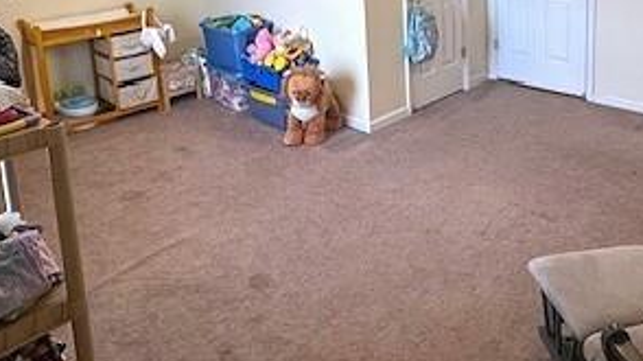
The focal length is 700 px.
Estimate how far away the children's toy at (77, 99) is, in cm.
548.8
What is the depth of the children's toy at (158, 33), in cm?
552.3
